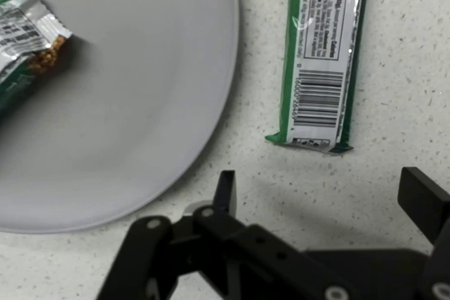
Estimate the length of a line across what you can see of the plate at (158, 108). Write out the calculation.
Real size ≈ 13.4 cm
Edges: (10, 116), (220, 116)
Apparent size = 220 − 10 = 210 px
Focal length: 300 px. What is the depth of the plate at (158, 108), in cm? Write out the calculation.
Depth = focal length × real size ÷ apparent size = 300 × 13.4 ÷ 210 = 19.1 cm
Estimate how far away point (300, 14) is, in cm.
16.0
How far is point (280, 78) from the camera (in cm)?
19.2
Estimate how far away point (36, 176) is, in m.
0.202
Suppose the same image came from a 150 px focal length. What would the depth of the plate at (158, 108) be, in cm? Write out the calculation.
Depth = focal length × real size ÷ apparent size = 150 × 13.4 ÷ 210 = 9.6 cm
